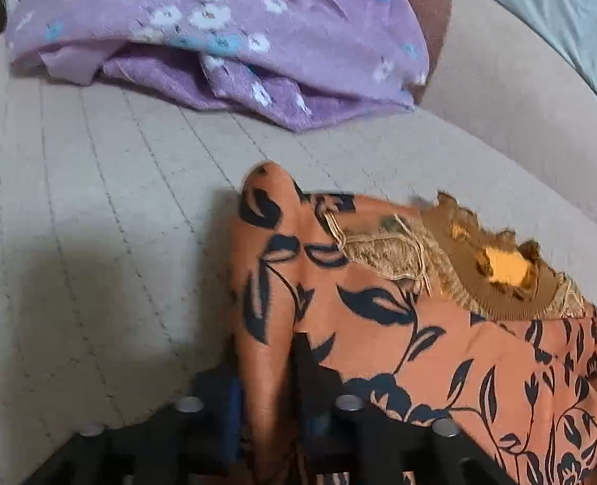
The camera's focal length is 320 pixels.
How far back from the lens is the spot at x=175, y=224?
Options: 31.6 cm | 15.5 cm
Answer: 15.5 cm
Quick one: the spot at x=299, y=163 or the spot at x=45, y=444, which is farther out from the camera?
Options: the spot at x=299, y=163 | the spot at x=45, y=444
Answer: the spot at x=299, y=163
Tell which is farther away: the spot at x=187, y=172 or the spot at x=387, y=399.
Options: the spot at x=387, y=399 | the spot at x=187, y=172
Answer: the spot at x=187, y=172
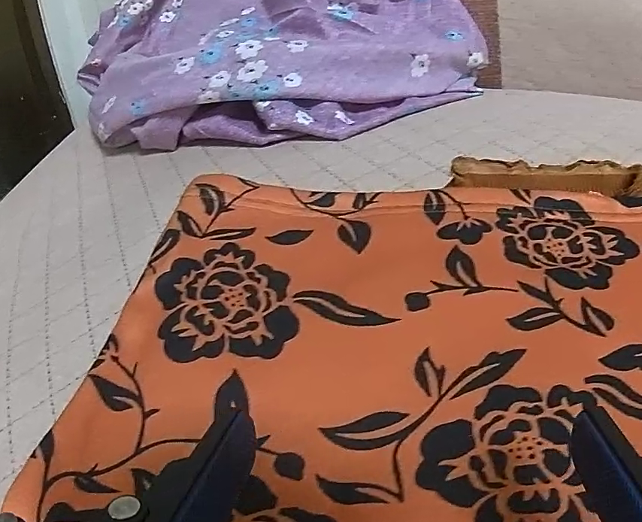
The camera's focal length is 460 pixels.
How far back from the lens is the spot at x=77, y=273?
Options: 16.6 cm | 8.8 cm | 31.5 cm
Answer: 31.5 cm
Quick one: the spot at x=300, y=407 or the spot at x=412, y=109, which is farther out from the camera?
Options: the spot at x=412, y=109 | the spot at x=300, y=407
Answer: the spot at x=412, y=109
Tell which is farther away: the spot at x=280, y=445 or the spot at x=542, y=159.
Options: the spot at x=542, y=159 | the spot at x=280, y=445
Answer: the spot at x=542, y=159
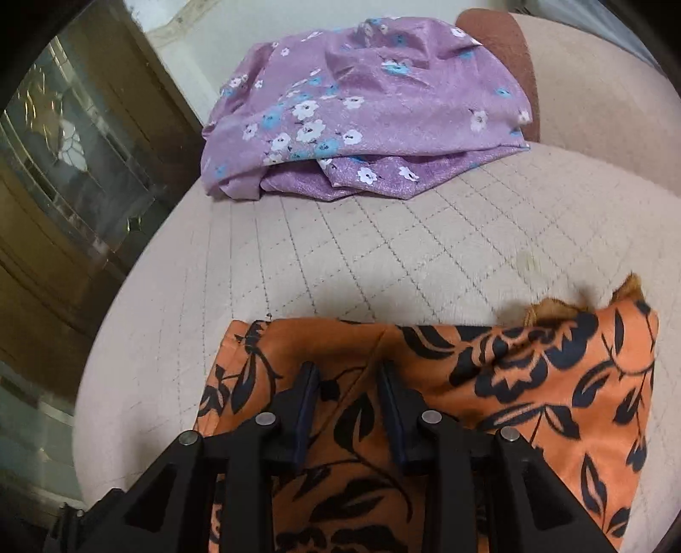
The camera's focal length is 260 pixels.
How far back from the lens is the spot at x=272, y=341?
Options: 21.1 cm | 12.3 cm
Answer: 12.3 cm
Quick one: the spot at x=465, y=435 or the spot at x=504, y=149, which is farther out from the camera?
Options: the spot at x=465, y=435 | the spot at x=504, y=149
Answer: the spot at x=504, y=149
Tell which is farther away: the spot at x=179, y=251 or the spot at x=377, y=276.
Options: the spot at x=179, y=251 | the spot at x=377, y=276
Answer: the spot at x=179, y=251
